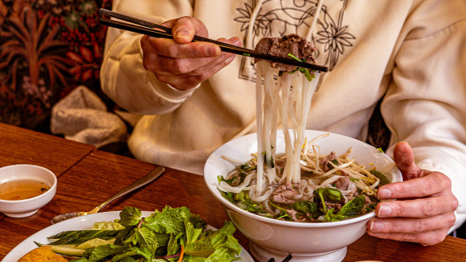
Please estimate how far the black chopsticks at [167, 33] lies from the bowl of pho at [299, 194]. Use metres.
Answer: around 0.240 m
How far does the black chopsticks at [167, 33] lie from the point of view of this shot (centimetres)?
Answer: around 98.1 cm
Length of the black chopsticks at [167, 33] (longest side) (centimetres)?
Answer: around 26.1 cm
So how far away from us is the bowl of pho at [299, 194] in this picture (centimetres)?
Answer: around 96.3 cm
